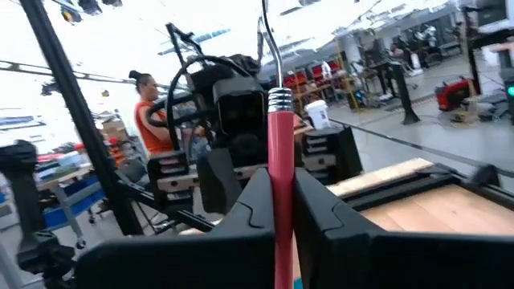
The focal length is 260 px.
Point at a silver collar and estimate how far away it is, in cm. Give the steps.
Pixel: (279, 99)
Edges: (267, 100), (293, 100)
Apparent size = 293 - 267 = 26 px
Real size ≈ 1.0 cm
Distance = focal length · real size / apparent size = 260 · 1.0 / 26 = 10.0 cm
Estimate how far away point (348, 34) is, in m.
5.175
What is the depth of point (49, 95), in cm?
352.4
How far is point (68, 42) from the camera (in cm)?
336.5
